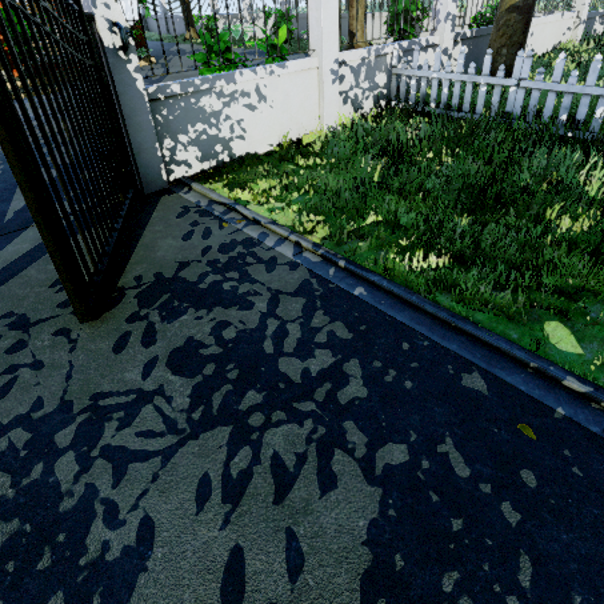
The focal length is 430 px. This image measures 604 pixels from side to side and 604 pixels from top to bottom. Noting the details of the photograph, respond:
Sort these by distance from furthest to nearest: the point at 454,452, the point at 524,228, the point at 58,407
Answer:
1. the point at 524,228
2. the point at 58,407
3. the point at 454,452

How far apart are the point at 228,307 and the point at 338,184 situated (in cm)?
247

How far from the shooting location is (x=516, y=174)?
16.1 feet

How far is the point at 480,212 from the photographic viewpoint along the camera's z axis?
448 centimetres

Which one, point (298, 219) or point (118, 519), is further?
point (298, 219)

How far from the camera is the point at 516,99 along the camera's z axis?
6280mm

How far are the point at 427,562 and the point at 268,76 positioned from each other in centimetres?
625

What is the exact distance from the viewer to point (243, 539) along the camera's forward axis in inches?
82.7

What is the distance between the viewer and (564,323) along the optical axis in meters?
3.17

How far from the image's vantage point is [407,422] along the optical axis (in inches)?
101

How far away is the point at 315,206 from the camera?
4946 millimetres

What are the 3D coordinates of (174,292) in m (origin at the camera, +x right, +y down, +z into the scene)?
(-1.12, -0.09, 3.75)

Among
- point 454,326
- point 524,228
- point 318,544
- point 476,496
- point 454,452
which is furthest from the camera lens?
point 524,228

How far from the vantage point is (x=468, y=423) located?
2.54 meters

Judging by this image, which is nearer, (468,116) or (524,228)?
(524,228)

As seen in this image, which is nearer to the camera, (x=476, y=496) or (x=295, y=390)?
(x=476, y=496)

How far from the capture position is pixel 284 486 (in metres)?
2.30

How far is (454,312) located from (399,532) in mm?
1712

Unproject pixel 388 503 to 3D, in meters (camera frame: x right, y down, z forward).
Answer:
(0.43, 0.99, 2.19)

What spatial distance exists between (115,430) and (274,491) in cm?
106

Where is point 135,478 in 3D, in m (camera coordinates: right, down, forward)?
(-0.90, 0.94, 2.38)

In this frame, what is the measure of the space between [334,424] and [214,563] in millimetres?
931

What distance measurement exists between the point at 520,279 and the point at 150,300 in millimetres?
3142
